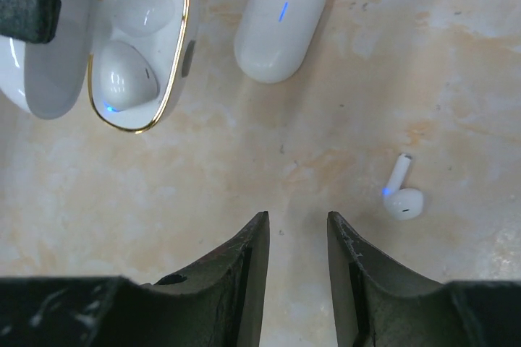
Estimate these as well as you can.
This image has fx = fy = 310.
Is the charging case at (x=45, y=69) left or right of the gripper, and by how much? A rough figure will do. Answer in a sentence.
Lining my fingers up with the charging case takes a sideways move of 6 cm left.
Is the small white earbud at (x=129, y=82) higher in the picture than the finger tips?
Yes.
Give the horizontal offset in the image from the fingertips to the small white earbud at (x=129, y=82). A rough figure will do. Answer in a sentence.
The lateral shift required before the jaws line up with the small white earbud at (x=129, y=82) is 5 cm left.
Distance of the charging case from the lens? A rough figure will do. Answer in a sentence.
The charging case appears at a camera distance of 8 cm.
